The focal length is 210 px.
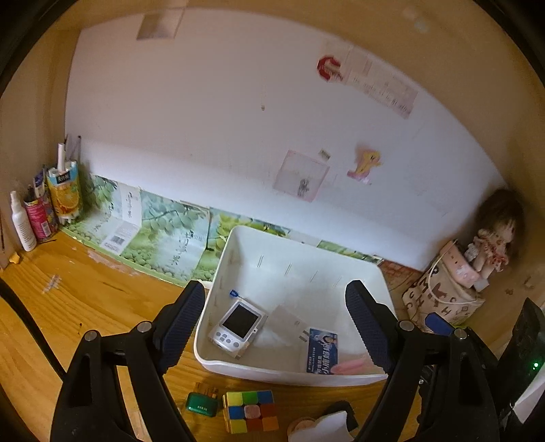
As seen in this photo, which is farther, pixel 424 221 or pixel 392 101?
pixel 424 221

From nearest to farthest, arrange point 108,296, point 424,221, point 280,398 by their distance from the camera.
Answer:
point 280,398
point 108,296
point 424,221

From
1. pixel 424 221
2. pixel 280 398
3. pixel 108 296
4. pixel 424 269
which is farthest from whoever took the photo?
pixel 424 269

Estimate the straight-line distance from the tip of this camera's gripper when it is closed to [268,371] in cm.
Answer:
13.4

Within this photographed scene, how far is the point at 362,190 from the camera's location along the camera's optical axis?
0.335 meters

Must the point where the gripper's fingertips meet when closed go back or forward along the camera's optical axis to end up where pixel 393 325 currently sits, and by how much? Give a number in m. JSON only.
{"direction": "back", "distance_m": 0.060}

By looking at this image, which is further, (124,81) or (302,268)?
(302,268)

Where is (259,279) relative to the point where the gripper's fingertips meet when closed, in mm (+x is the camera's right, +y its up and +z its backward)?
(-26, -67, -267)

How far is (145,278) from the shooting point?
31.1 cm

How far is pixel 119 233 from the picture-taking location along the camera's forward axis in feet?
1.175

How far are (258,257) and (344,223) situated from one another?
0.579 feet

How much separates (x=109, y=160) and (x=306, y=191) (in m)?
0.393

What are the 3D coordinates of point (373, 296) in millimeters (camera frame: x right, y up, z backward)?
(207, -141, -378)

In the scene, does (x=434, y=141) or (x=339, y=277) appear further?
(x=339, y=277)

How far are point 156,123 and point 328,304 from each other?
46.8cm

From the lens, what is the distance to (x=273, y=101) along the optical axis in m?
0.263

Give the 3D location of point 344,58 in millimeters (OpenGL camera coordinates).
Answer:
(103, 243, -214)

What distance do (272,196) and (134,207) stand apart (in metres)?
0.295

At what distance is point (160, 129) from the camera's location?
285 mm

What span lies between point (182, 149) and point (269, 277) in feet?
0.952

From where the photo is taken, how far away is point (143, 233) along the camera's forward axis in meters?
0.386

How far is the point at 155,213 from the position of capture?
37.8 cm

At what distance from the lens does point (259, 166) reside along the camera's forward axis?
12.63 inches

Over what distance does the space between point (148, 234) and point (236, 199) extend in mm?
214

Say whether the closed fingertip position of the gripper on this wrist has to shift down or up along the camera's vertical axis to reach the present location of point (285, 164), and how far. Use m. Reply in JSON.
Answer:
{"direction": "up", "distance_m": 0.133}

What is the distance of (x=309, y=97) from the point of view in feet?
0.840

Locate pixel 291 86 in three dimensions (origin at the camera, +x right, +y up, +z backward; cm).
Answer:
(2.6, 20.0, -24.8)
